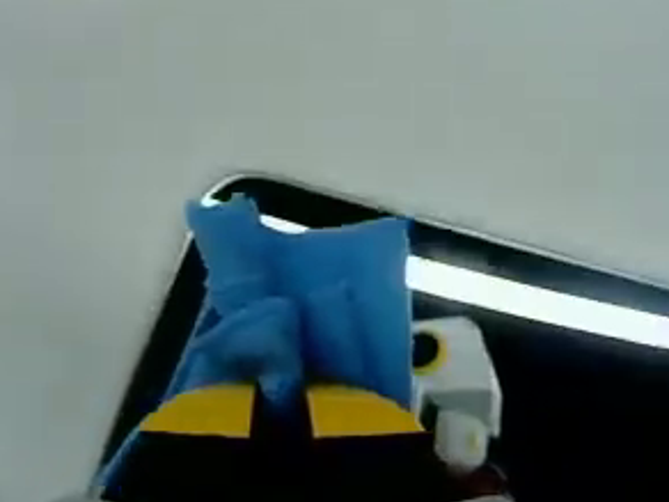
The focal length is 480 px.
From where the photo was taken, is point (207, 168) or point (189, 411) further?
point (207, 168)

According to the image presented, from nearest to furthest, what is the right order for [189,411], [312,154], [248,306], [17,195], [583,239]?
[189,411]
[248,306]
[583,239]
[312,154]
[17,195]

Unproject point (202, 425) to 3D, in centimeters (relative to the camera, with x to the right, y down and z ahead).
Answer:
(-2.4, 3.5, 8.8)

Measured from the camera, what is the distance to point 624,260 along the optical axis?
0.131m

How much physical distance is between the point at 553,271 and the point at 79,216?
0.549 feet

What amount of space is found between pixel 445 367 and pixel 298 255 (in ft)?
0.156

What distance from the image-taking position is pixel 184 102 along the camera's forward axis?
0.557 feet

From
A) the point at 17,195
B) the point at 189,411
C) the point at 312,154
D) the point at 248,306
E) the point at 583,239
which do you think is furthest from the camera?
the point at 17,195

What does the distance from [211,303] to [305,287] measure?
24 millimetres

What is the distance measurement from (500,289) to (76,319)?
0.471 feet

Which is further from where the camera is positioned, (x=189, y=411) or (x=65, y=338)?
(x=65, y=338)

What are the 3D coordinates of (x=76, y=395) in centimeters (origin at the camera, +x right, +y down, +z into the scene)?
(-9.0, 5.6, 15.3)

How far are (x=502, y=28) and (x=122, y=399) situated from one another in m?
0.185

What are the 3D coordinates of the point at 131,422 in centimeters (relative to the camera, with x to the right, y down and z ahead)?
(-6.4, 6.0, 14.4)

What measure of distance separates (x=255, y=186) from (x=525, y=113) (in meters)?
0.093

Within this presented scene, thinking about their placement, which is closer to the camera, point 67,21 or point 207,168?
point 207,168

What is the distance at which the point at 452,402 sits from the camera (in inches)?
4.48

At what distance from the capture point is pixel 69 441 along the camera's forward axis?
0.490ft

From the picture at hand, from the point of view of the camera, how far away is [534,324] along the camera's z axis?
13.0 centimetres

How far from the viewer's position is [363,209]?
0.145 metres

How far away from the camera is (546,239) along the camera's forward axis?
5.40 inches

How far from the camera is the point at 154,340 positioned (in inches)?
5.83

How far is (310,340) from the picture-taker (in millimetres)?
113
